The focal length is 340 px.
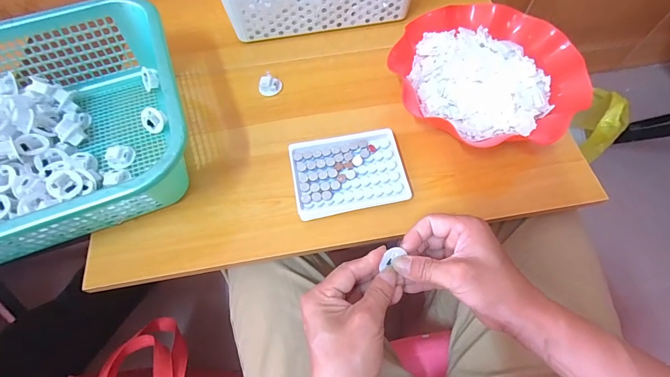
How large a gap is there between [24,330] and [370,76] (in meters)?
0.667

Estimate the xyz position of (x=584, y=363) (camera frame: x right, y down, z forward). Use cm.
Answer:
(19.5, 13.7, 26.8)

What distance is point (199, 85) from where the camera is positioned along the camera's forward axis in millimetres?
500

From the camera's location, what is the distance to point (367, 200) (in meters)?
0.396

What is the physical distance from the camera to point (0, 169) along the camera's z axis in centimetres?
38.9

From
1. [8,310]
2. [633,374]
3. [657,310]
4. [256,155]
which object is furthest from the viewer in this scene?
[657,310]

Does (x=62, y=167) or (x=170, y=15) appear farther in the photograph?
(x=170, y=15)

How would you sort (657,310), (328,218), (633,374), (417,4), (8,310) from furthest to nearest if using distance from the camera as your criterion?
(657,310)
(8,310)
(417,4)
(328,218)
(633,374)

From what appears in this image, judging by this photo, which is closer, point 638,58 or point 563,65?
point 563,65

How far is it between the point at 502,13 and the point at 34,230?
60.4 cm

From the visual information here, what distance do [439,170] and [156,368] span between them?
477 mm

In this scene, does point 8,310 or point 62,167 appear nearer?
point 62,167

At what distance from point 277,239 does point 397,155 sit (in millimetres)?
175

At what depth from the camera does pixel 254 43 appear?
21.04 inches

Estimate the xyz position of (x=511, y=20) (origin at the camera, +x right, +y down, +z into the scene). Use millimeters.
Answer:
(239, -228, 465)

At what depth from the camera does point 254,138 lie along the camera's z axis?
0.454 m

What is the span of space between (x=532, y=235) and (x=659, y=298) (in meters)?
0.792

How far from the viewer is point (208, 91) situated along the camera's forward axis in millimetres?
495

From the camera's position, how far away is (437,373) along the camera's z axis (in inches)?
19.61

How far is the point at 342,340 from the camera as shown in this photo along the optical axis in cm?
26.4

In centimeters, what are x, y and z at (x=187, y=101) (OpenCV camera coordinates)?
(-20.9, -12.4, 48.6)

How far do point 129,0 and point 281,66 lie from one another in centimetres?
20.4

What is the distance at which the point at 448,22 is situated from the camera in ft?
1.550
